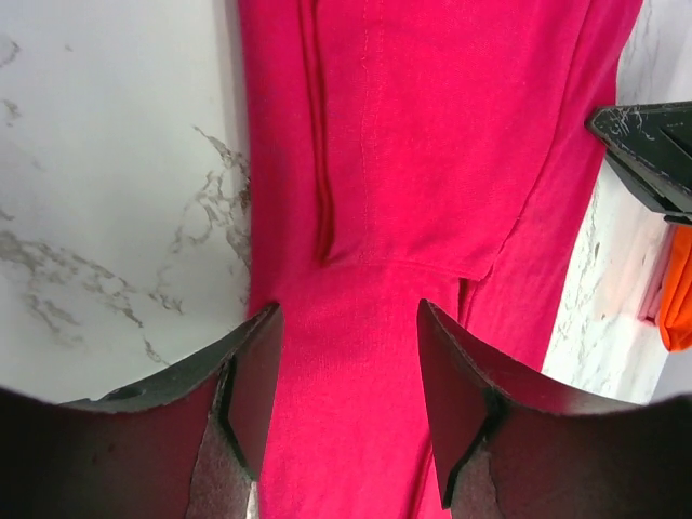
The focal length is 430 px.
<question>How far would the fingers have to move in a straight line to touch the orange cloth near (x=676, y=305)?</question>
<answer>0.45 m</answer>
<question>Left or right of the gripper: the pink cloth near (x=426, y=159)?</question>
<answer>right</answer>
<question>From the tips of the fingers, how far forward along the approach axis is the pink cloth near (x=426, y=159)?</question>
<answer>0.06 m</answer>
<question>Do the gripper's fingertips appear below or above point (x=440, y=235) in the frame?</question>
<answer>below</answer>
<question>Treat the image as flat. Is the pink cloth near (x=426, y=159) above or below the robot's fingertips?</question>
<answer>above</answer>
